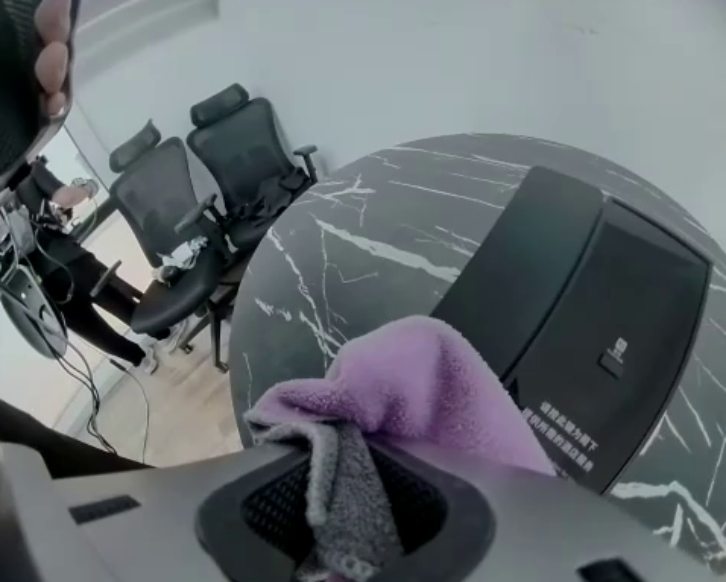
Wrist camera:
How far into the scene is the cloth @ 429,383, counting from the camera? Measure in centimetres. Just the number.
10.1
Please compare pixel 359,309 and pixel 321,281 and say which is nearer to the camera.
pixel 359,309
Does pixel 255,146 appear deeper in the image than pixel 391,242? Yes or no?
yes
